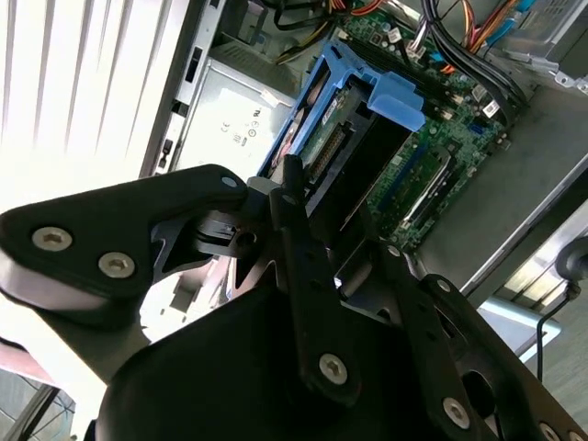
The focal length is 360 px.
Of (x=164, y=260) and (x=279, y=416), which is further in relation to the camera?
(x=164, y=260)

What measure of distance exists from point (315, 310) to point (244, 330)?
0.01m

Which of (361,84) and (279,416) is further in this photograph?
(361,84)

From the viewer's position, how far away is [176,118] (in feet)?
0.97

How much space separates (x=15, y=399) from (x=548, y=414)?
276.0 centimetres

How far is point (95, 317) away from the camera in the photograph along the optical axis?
0.07m

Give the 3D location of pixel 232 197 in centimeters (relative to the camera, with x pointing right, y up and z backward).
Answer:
(-1.8, 0.6, -10.6)

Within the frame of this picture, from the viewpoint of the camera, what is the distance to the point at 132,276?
2.70 inches

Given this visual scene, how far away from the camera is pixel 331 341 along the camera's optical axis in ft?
0.23

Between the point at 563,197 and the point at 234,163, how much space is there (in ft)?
0.95

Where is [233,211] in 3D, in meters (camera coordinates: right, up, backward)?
(-0.017, 0.002, -0.107)

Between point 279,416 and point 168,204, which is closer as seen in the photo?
point 279,416

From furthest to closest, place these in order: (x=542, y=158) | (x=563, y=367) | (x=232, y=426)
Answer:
(x=563, y=367)
(x=542, y=158)
(x=232, y=426)

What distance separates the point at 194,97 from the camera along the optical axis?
11.45 inches

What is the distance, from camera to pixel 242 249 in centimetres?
11.2

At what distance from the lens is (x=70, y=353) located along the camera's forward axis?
0.208 ft

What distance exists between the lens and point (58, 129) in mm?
477

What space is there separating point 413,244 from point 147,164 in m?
0.38

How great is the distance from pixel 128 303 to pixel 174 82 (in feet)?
0.82

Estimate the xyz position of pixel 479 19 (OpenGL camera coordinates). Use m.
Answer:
(0.196, 0.210, -0.379)

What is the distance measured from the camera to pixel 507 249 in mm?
344

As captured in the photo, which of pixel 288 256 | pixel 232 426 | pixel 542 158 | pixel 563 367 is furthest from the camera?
pixel 563 367

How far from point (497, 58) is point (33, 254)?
0.43 m
